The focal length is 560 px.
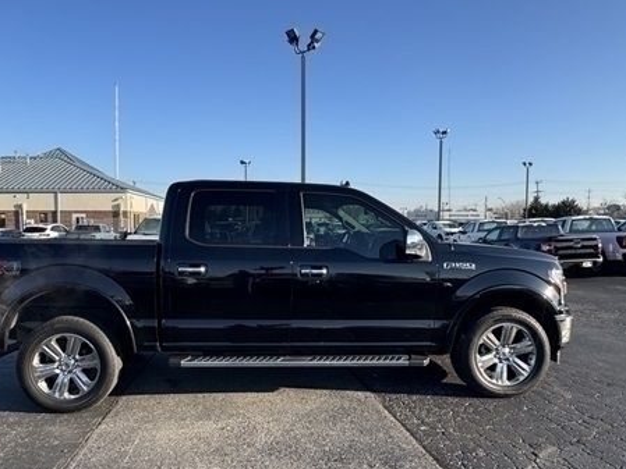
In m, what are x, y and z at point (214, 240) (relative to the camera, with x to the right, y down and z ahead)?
(-0.90, 0.05, 5.06)

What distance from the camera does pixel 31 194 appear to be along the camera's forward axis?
161ft

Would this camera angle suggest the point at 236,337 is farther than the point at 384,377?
No

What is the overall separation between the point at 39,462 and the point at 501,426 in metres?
3.54

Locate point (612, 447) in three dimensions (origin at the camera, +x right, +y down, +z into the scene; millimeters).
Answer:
(2197, 1577, 4287)

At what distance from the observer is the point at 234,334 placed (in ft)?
16.4

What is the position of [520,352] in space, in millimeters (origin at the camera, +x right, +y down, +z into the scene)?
(1936, 1118, 5420)

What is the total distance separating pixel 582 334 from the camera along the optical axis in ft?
27.9

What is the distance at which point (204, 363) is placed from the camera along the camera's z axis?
4.84 meters

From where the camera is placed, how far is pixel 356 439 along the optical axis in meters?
4.29

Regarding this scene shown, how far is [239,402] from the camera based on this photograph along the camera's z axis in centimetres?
506

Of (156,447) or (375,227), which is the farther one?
(375,227)

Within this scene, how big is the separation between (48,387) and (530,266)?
4.58 meters

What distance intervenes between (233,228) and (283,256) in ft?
1.77

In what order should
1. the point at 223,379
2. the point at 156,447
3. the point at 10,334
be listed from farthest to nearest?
the point at 223,379
the point at 10,334
the point at 156,447

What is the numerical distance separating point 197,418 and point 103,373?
0.93m

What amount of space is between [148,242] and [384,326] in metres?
2.29

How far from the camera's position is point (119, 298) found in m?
4.82

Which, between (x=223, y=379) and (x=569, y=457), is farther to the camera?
(x=223, y=379)

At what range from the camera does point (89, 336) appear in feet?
15.6

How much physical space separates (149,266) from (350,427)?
7.19ft

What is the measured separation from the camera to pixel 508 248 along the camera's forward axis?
18.9 ft

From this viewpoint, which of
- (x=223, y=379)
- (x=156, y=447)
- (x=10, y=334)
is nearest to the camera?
(x=156, y=447)
